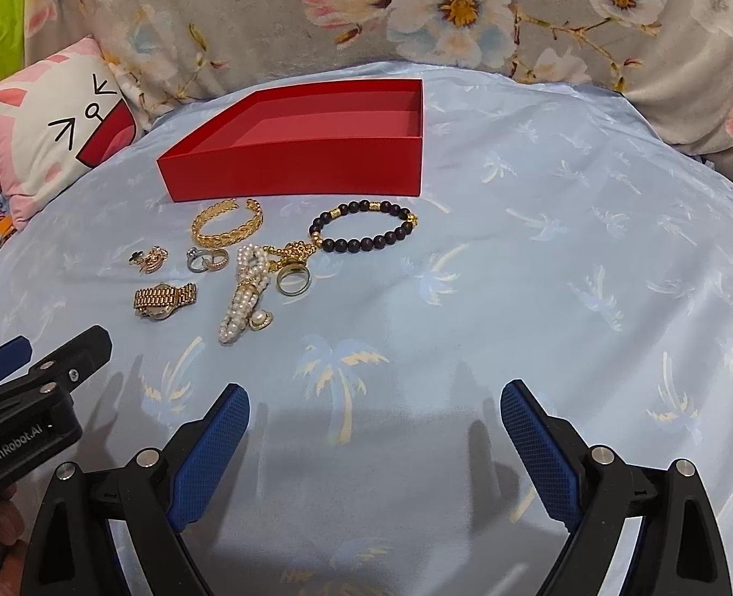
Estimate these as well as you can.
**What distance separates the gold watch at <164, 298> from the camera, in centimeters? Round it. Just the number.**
18

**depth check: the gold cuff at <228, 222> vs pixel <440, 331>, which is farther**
gold cuff at <228, 222>

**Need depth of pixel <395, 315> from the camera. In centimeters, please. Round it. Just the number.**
17

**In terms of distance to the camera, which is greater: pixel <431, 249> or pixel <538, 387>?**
pixel <431, 249>

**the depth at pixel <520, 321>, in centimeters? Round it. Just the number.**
16

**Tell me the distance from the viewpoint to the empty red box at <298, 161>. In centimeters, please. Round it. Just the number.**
23

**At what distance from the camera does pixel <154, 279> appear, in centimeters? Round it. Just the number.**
20

